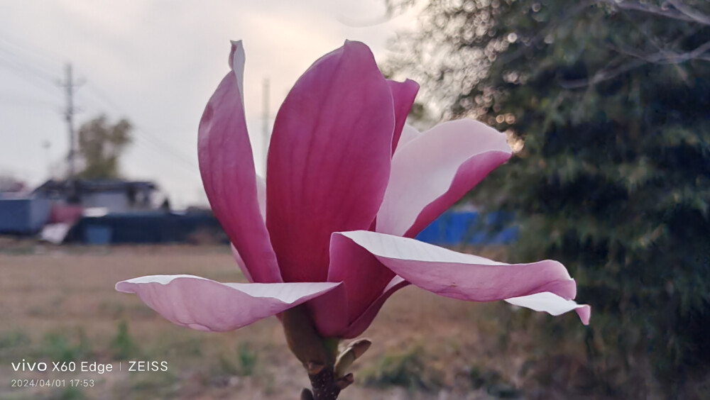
<question>Which of the pink petal at <463, 271> and the magnolia blossom is at the front, depth-wise?</question>
<answer>pink petal</answer>
<question>The magenta petal at <233, 174> is how far from the camera? Answer in inches. Digits only.</question>
<answer>9.9</answer>
<question>I'm wondering how far the magnolia blossom at <343, 208> is from the pink petal at <463, 271>. Answer in inches. Digits only.</question>
<answer>2.1</answer>
